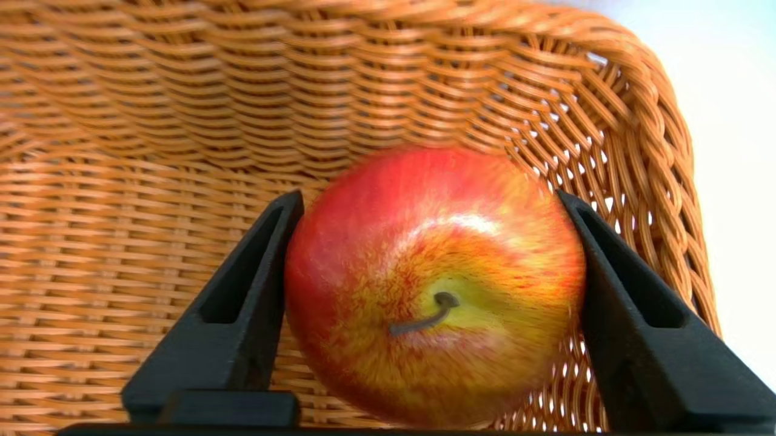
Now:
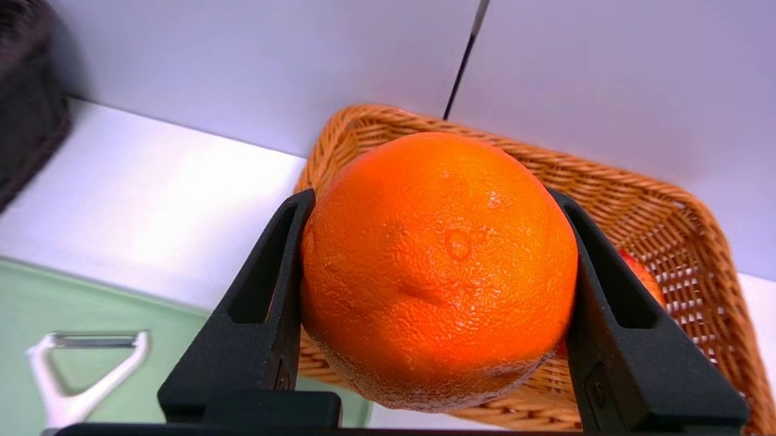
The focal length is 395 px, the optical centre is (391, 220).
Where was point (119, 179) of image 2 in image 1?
out of view
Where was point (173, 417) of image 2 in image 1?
on the gripper
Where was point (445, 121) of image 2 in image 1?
out of view
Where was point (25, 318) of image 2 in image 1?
out of view
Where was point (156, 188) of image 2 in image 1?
out of view
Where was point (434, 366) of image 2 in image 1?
moved
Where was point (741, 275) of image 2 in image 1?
[703, 149]
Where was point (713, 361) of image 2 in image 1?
hidden
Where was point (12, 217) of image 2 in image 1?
out of view
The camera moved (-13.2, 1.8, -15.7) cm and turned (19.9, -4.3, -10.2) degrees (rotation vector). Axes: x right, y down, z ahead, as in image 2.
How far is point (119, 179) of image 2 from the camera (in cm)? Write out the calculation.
Same point in image 1: out of view, so can't triangulate
Depth ~ 33.1 cm
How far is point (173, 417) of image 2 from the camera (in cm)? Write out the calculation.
Same point in image 1: it moves with the camera, so can't triangulate
Depth ~ 6.4 cm
